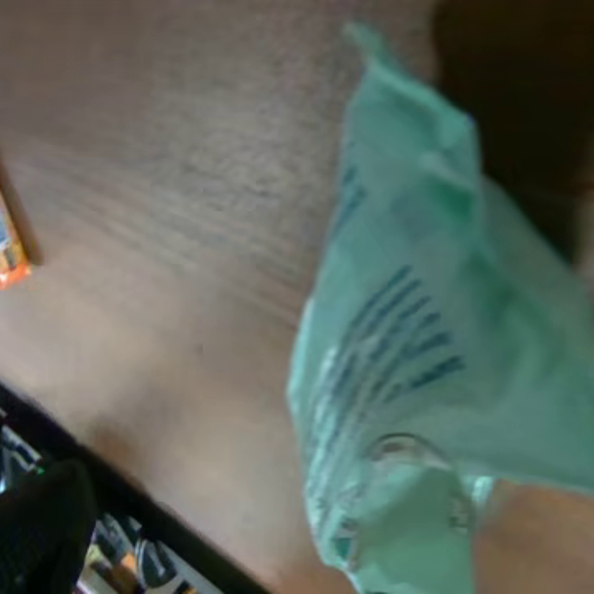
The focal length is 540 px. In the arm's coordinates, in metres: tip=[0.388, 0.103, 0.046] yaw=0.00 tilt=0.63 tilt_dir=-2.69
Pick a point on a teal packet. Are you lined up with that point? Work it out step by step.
Teal packet: pixel (454, 395)
Where the gripper would land if lowered vertically: (355, 491)
Error right in the image: about 0.012 m
Error up in the image: about 0.027 m
Image right, in the arm's axes = (cos(yaw), sin(yaw)) = (cos(0.00), sin(0.00)) = (1.000, 0.000)
Image up, in the arm's axes = (-sin(yaw), cos(yaw)) = (0.000, 1.000)
Move = error right * image right + error up * image up = 0.012 * (1.000, 0.000) + 0.027 * (0.000, 1.000) = (0.012, 0.027) m
New position = tip + move = (0.388, 0.103) + (0.012, 0.027) = (0.400, 0.130) m
Length of the move = sqrt(0.012^2 + 0.027^2) = 0.030 m
Lined up (within 0.02 m)? 0.030 >= 0.02, so no
